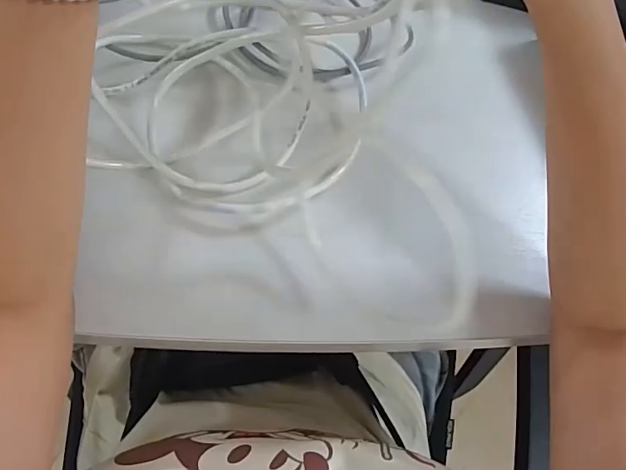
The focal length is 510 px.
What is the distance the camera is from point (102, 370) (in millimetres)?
430

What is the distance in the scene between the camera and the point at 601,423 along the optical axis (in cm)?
22.9

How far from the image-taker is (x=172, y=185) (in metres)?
0.299

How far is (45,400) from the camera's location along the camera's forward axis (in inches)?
8.09

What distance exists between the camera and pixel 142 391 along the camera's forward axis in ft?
1.193

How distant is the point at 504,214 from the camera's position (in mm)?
347

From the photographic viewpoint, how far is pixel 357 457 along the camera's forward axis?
0.857 ft

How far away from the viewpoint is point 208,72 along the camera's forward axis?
352 millimetres

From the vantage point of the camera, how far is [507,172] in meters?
0.364
